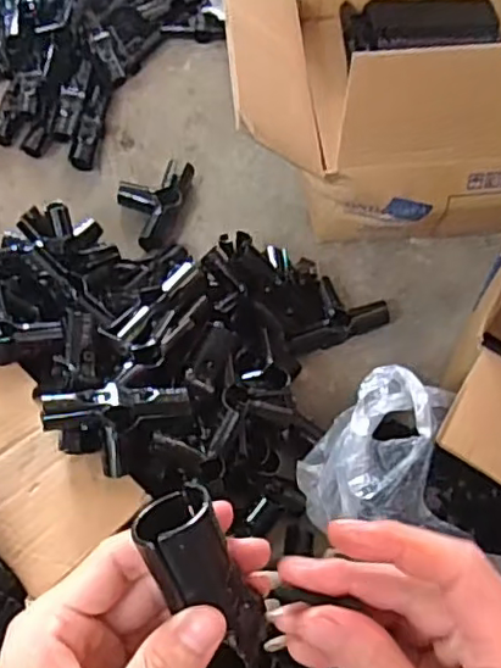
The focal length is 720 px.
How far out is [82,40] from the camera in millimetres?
1068

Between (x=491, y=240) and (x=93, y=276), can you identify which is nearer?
(x=93, y=276)

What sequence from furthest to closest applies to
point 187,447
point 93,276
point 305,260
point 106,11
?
point 106,11, point 305,260, point 93,276, point 187,447

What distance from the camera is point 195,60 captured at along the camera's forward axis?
3.787ft

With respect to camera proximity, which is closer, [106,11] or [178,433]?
[178,433]

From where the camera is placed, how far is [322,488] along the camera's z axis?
2.433ft

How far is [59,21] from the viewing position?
1070mm

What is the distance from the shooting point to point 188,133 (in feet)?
3.516

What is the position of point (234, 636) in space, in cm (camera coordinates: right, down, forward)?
(-0.6, 11.7, 26.4)

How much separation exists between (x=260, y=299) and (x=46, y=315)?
0.810 ft

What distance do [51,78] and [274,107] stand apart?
375 millimetres

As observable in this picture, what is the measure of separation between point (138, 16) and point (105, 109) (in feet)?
0.525

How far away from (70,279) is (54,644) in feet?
1.893

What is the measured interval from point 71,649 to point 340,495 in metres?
0.487

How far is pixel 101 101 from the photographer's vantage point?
1.067 metres

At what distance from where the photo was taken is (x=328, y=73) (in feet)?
3.439

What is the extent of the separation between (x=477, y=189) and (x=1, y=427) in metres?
0.636

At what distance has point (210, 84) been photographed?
3.687 feet

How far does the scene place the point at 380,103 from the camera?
2.768 ft

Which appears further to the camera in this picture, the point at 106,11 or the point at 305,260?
the point at 106,11

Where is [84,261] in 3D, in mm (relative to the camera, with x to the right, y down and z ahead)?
(-192, -78, 847)

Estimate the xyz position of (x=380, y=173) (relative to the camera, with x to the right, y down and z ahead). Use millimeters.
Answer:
(155, -185, 902)

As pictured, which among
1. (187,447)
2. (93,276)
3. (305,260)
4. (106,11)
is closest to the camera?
(187,447)
